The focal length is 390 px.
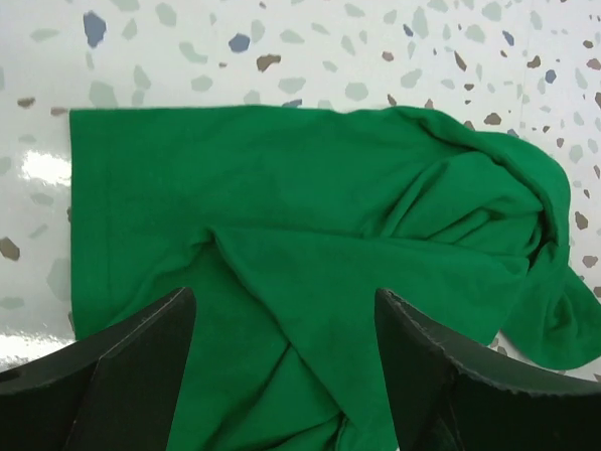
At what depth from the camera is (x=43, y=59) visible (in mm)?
228

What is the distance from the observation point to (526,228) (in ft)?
0.906

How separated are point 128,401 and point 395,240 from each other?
19.2cm

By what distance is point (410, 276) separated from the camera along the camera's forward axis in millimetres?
234

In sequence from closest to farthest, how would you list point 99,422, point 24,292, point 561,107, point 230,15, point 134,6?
point 99,422 < point 24,292 < point 134,6 < point 230,15 < point 561,107

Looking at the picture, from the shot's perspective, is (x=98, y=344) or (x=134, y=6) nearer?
(x=98, y=344)

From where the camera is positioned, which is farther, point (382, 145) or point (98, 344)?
point (382, 145)

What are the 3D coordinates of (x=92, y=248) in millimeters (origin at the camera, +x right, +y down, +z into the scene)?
(-120, 13, 225)

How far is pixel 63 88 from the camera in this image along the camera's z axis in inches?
9.06

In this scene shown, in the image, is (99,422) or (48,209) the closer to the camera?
(99,422)

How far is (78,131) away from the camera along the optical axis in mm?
230

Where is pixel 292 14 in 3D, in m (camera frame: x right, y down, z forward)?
(-0.006, -0.151, 0.283)

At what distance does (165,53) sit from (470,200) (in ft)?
0.721

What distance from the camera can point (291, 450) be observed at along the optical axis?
0.223 m

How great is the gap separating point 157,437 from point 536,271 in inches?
11.19

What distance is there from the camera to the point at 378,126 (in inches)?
11.32

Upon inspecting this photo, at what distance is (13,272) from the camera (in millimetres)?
213

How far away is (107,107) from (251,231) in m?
0.115

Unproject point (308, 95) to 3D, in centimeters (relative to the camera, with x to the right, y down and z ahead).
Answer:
(0.6, -9.3, 28.1)

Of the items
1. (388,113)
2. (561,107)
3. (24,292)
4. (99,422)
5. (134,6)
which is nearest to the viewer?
(99,422)

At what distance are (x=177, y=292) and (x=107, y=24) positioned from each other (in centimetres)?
19.5

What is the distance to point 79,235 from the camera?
0.734ft

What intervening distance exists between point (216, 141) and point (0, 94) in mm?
120
